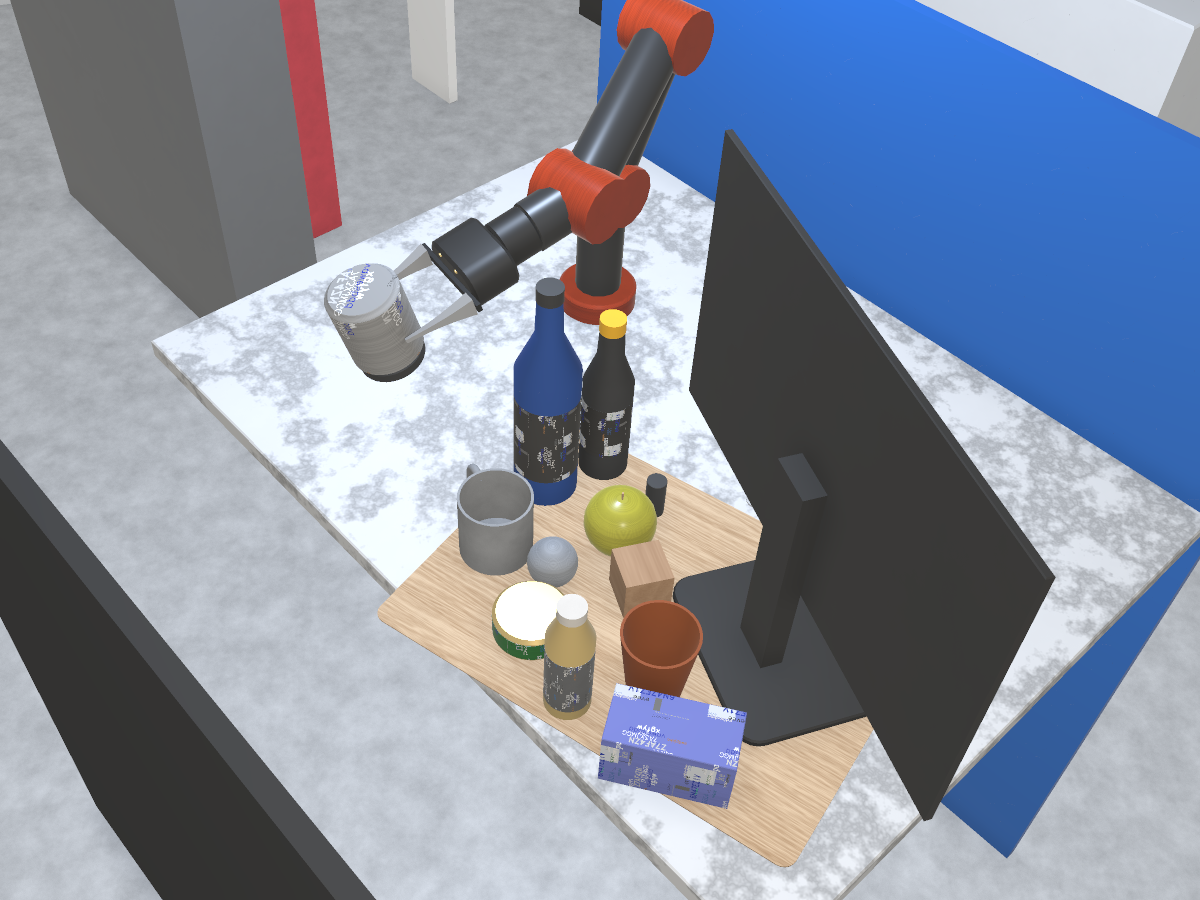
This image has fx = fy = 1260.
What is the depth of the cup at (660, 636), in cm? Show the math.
Actual size ≈ 9.2 cm
Endpoints: (649, 689), (668, 601)
Size in pixels = √((668 - 649)² + (689 - 601)²) = 90 px
Depth = focal length × actual size / size in pixels = 1260 × 9.2 / 90 = 128.8 cm
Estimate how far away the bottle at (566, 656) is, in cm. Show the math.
Actual size ≈ 4.9 cm
Endpoints: (544, 656), (594, 657)
Size in pixels = √((594 - 544)² + (657 - 656)²) = 50 px
Depth = focal length × actual size / size in pixels = 1260 × 4.9 / 50 = 123.5 cm
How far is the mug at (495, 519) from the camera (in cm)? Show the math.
Actual size ≈ 11.9 cm
Endpoints: (495, 468), (495, 575)
Size in pixels = 575 - 468 = 107 px
Depth = focal length × actual size / size in pixels = 1260 × 11.9 / 107 = 140.1 cm
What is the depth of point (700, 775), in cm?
119.4
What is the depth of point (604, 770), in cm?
122.8
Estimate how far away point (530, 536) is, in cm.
140.2
